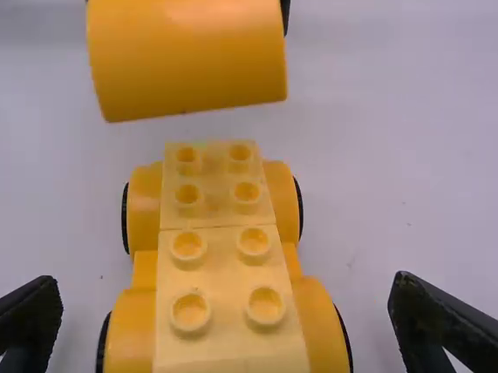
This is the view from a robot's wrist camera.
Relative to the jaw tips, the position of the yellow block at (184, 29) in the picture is higher.
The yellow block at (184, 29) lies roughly 2.8 in from the fingertips.
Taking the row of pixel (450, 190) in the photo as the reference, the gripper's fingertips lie below it.
